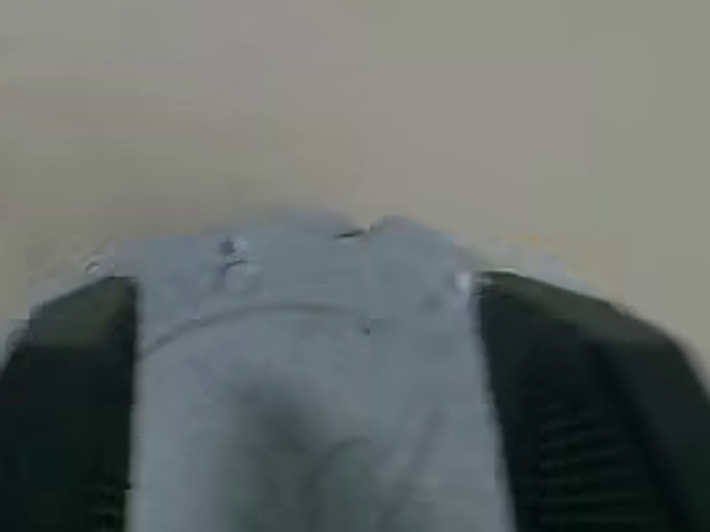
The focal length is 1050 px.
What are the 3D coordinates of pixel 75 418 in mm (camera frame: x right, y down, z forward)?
(-19, 10, 69)

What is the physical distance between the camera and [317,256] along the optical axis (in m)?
0.126

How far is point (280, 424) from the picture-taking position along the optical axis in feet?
0.367

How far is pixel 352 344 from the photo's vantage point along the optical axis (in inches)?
4.57

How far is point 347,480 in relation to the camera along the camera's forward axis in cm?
10.8

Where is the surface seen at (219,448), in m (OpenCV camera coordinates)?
(-0.015, 0.020, 0.113)

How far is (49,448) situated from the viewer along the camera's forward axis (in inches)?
2.63

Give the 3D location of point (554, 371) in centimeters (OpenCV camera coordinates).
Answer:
(1.5, 0.8, 8.5)

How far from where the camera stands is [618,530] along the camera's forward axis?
0.075 m

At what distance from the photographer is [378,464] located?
4.30 inches

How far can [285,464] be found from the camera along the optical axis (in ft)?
0.358

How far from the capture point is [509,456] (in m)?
0.091
